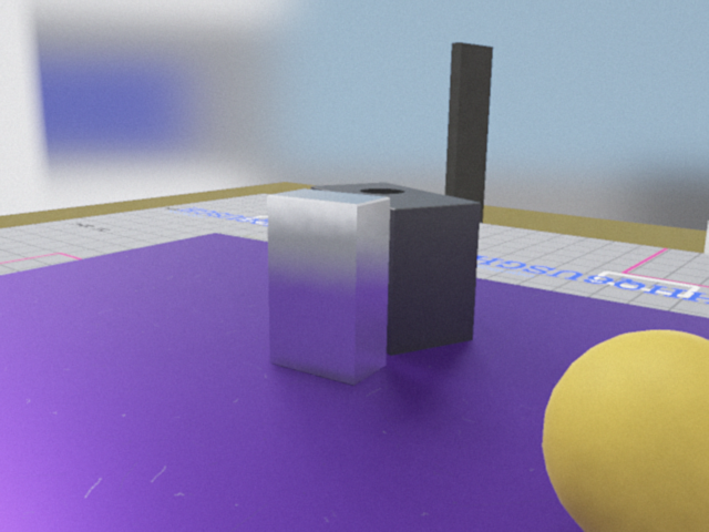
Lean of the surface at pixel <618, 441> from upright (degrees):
25
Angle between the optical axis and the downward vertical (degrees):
76
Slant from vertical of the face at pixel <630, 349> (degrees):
67
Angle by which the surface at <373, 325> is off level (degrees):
90
